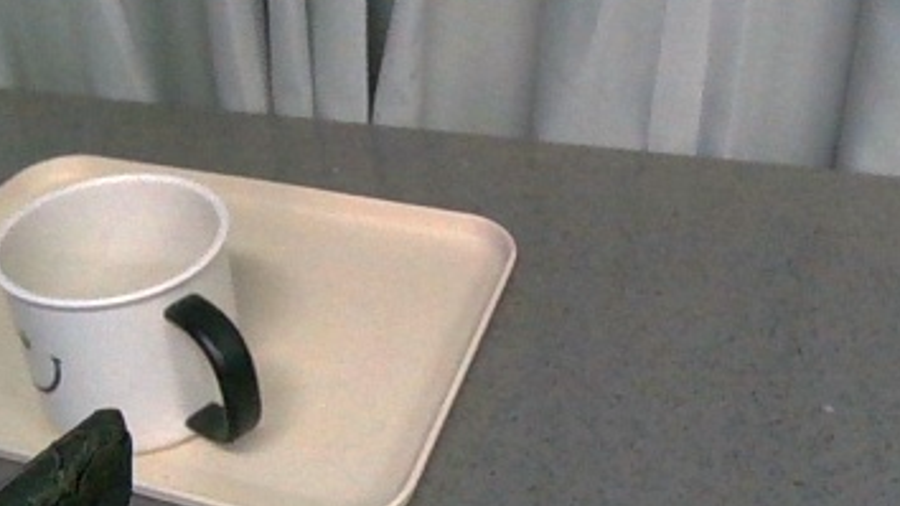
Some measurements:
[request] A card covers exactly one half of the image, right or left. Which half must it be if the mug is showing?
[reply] right
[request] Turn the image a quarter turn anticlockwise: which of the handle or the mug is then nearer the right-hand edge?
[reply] the handle
